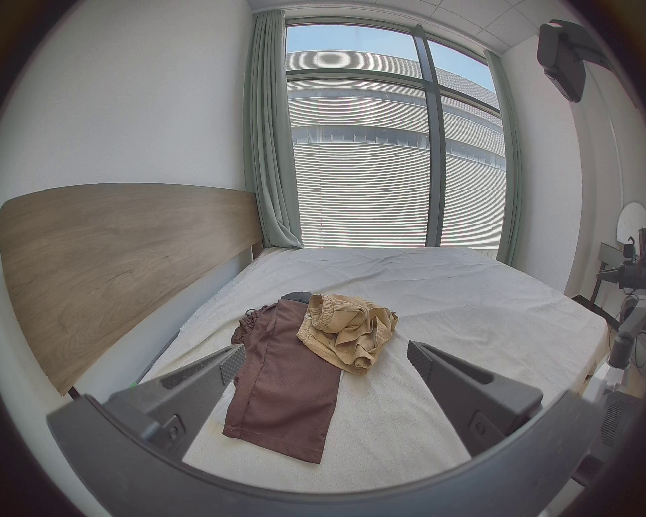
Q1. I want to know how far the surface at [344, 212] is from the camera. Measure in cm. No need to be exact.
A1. Approximately 148 cm

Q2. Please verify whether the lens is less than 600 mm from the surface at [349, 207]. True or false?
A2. False

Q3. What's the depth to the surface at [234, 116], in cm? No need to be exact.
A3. Approximately 98 cm

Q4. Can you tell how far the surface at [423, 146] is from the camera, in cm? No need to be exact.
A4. Approximately 134 cm

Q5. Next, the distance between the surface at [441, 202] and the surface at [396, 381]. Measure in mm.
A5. Approximately 1614 mm

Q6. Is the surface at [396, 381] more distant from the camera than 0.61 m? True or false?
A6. False

